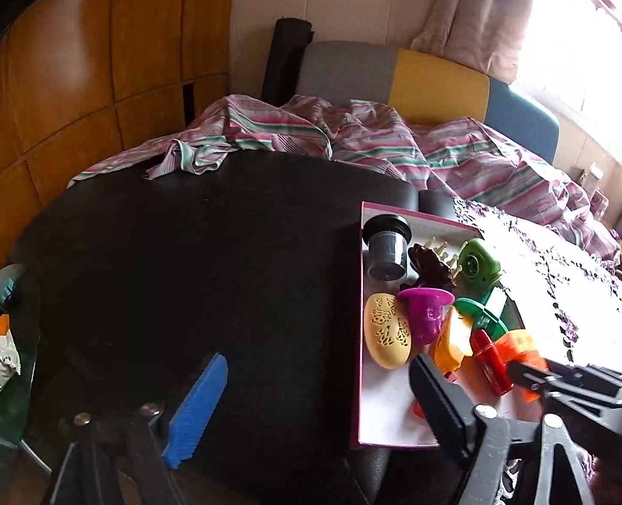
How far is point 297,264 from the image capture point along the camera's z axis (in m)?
0.308

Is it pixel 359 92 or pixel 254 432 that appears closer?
pixel 254 432

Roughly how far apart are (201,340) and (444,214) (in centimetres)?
42.7

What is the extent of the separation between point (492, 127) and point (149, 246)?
1.120 meters

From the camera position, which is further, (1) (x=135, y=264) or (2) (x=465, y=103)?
(2) (x=465, y=103)

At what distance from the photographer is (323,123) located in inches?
29.99

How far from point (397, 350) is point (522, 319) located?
16.6 centimetres

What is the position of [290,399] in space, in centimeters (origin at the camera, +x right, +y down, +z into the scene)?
(-1.7, 11.8, 18.9)

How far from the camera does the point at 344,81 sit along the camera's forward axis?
87.9 centimetres

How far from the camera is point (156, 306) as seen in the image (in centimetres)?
24.5

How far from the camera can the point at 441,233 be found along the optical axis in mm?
357

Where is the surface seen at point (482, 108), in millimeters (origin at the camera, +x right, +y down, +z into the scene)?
(642, -576, 743)

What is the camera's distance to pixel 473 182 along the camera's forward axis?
62.0 cm

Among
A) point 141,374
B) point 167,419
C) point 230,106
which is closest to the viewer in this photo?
point 167,419

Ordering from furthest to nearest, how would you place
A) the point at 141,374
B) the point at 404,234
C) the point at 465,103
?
1. the point at 465,103
2. the point at 404,234
3. the point at 141,374

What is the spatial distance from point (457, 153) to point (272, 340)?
0.743m

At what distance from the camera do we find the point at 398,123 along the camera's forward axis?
706 mm

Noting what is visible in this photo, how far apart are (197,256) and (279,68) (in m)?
1.057

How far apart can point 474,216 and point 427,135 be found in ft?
1.333

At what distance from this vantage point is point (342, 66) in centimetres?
85.7

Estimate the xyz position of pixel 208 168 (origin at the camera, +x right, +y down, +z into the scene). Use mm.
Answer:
(-206, -173, 489)

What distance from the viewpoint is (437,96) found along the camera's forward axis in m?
0.788

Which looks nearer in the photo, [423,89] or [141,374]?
[141,374]
